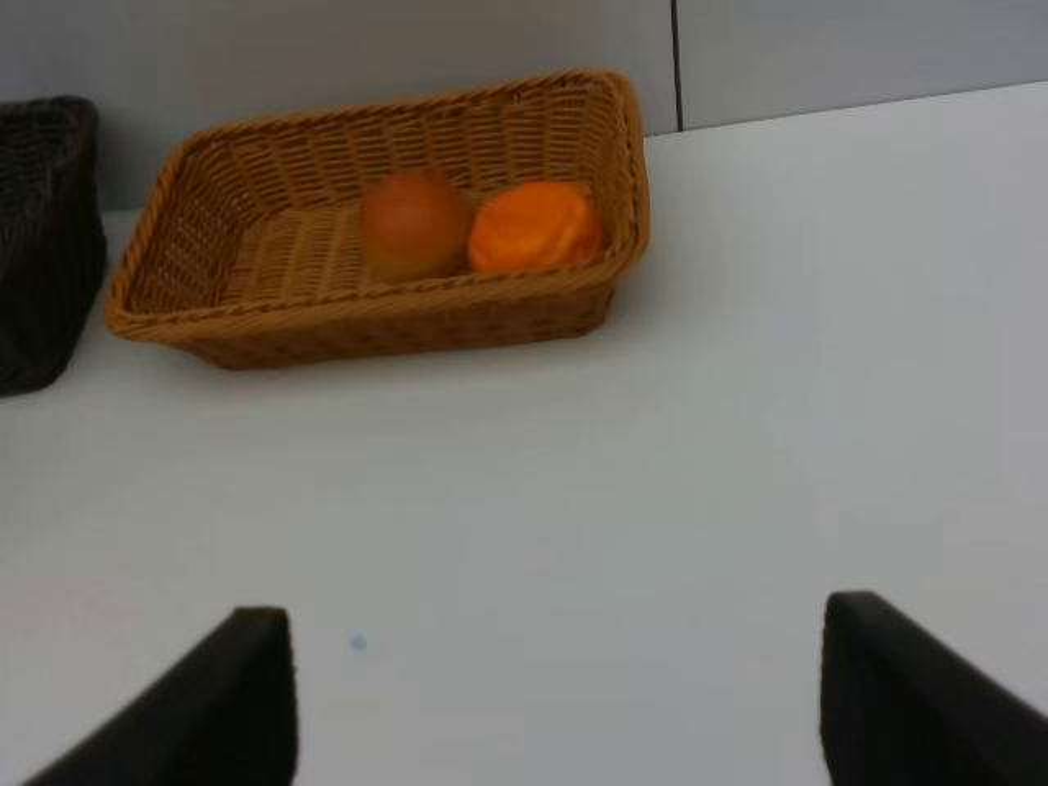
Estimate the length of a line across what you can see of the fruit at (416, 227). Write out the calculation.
Actual span ≈ 6.2 cm
Edges: (361, 227), (469, 227)
Span in pixels = 469 - 361 = 108 px
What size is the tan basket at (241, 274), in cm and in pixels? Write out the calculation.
Actual span ≈ 28.6 cm
Edges: (125, 256), (648, 195)
Span in pixels = √((648 - 125)² + (256 - 195)²) = 527 px
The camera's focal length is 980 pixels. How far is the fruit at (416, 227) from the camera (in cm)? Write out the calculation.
Depth = focal length · actual span / span in pixels = 980 · 6.2 / 108 = 56.3 cm
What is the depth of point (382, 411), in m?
0.529
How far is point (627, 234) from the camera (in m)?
0.500
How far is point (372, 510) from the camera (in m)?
0.485
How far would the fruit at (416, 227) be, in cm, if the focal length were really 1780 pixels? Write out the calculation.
Depth = focal length · actual span / span in pixels = 1780 · 6.2 / 108 = 102.2 cm
